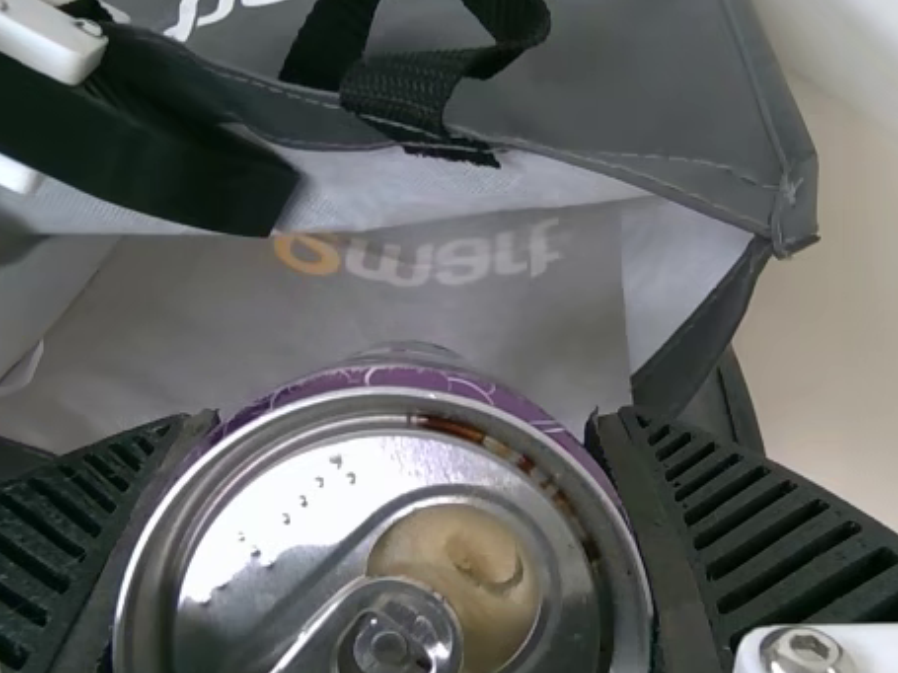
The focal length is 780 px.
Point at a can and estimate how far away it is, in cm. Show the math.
Position in the image: (381, 634)
Opposite edges: (121, 599), (650, 599)
Span in the image = 650 - 121 = 529 px
Real span: about 5.5 cm
Depth = focal length * real span / span in the image = 780 * 5.5 / 529 = 8.1 cm
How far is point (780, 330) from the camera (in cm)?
40.9
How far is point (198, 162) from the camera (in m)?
0.200
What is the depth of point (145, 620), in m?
0.081
